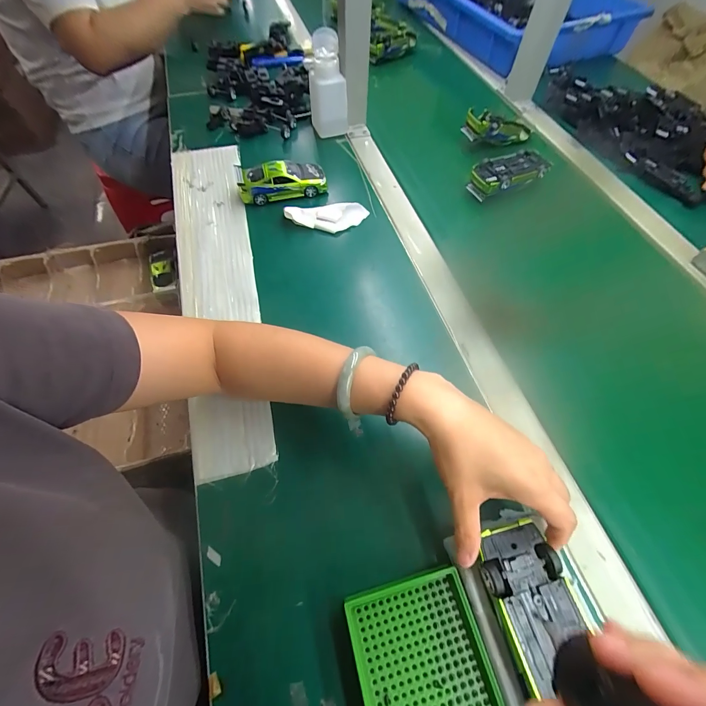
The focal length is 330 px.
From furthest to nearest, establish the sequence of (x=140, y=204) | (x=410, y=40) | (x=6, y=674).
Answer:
(x=140, y=204) → (x=410, y=40) → (x=6, y=674)

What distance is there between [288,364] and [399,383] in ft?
0.33

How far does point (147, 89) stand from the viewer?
3.013ft

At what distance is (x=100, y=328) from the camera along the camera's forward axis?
0.742ft

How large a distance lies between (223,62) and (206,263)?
0.55 metres

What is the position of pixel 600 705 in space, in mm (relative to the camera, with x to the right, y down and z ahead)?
(90, 128, 119)

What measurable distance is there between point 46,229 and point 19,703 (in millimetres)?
2183

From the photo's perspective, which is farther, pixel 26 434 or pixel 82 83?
pixel 82 83

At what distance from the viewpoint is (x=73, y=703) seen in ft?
0.51

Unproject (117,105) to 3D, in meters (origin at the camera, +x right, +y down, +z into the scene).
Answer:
(-0.618, -0.651, 0.861)

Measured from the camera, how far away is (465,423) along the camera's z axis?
0.23 m

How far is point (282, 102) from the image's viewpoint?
588 millimetres

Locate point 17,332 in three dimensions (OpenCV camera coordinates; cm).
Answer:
(-19.2, -1.2, 18.8)

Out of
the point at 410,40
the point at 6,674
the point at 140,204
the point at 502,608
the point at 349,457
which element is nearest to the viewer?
the point at 6,674

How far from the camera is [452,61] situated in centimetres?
79.2

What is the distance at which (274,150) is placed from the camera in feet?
1.90

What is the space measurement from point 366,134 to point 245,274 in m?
0.35

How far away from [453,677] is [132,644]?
213 millimetres

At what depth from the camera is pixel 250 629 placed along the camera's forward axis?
0.26 metres

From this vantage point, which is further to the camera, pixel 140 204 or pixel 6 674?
pixel 140 204

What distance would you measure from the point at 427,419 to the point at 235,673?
23.7 cm

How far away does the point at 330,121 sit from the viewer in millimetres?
592

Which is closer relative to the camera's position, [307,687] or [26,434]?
[26,434]
